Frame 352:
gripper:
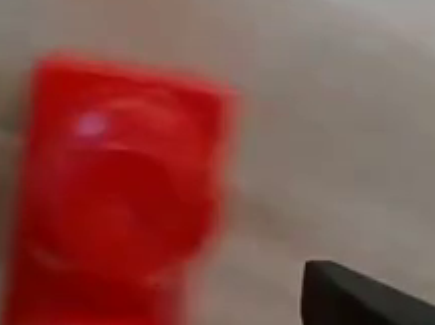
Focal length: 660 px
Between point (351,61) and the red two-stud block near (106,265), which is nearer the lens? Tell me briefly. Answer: The red two-stud block near (106,265) is nearer the lens.
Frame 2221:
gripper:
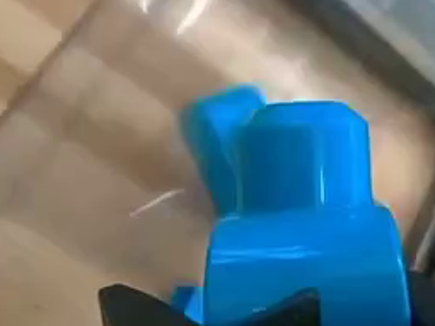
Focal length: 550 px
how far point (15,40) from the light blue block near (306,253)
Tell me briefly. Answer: roughly 9.1 in
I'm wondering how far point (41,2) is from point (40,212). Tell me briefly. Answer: I'd say 4.0 in.
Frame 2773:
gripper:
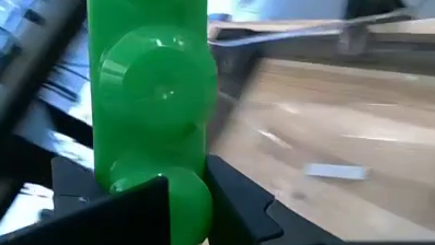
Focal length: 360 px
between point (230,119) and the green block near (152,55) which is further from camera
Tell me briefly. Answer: Point (230,119), by depth.
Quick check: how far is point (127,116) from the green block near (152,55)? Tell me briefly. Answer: Best guess: 0.6 in.
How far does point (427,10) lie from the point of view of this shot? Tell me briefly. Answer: Depth: 10.7 in.
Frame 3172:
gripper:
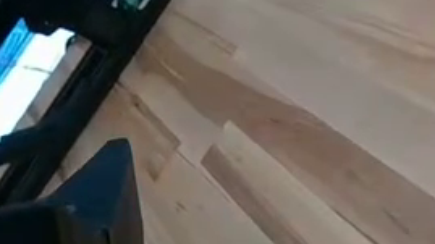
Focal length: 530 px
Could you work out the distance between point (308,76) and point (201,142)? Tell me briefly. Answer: My estimate is 4.7 in.
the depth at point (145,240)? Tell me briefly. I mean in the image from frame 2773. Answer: The camera is 2.7 in from point (145,240).
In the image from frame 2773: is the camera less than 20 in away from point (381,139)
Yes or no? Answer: Yes
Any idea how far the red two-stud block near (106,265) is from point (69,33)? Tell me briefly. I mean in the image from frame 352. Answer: Roughly 1.8 in.
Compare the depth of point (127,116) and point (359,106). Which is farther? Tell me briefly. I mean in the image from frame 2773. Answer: Farther: point (359,106)
